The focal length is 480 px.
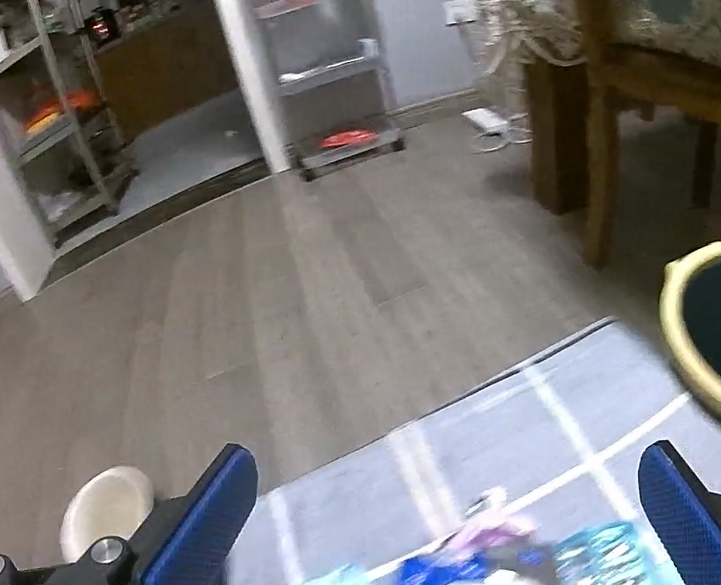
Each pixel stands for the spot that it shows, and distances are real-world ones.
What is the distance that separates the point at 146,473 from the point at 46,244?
1578 millimetres

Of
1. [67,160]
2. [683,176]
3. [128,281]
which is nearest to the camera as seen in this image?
[683,176]

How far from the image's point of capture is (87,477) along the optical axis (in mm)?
773

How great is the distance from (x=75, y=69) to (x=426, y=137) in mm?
2375

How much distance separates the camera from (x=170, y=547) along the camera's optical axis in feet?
0.241

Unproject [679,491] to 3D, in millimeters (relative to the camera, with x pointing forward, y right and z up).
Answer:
(74, 63, -40)

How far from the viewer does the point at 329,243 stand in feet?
3.794

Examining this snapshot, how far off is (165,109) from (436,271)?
112.95 inches

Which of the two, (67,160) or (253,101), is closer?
(253,101)

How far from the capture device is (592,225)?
31.33 inches

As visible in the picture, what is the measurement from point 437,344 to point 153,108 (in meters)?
3.041

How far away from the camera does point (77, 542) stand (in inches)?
10.27

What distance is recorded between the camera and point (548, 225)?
978 mm

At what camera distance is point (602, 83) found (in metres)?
0.627

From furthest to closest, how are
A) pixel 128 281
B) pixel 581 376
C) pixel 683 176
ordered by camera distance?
pixel 128 281 > pixel 683 176 > pixel 581 376

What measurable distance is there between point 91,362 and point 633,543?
3.950 feet

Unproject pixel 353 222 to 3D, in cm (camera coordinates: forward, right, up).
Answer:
(120.3, -1.9, 17.6)

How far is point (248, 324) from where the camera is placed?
0.993m

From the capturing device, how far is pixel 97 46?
2.605m

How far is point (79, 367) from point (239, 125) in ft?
5.667

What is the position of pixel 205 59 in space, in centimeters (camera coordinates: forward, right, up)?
(292.1, -113.4, 159.9)

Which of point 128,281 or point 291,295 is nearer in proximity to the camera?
point 291,295
